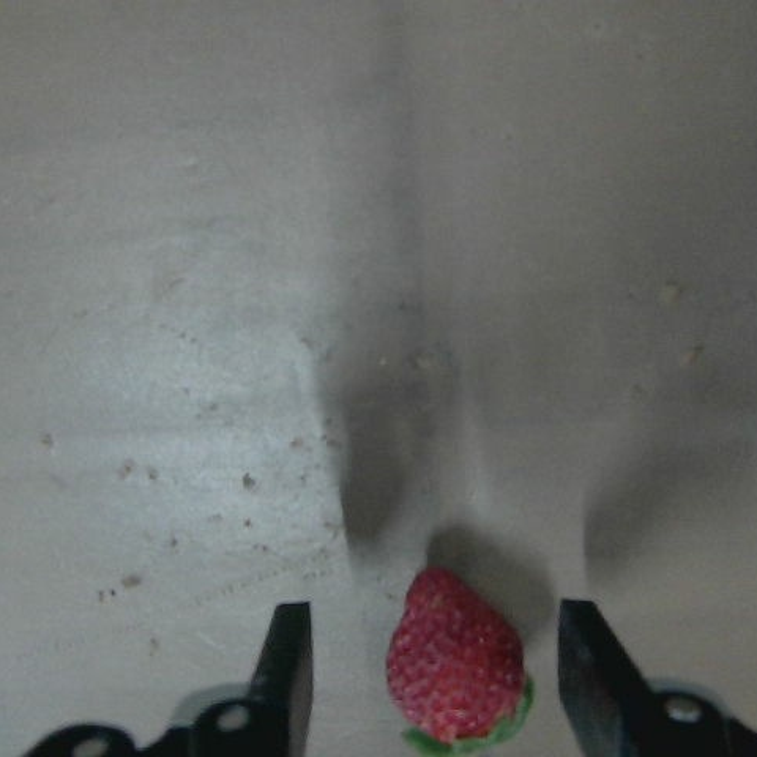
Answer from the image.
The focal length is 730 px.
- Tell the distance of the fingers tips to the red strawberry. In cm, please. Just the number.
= 1.4
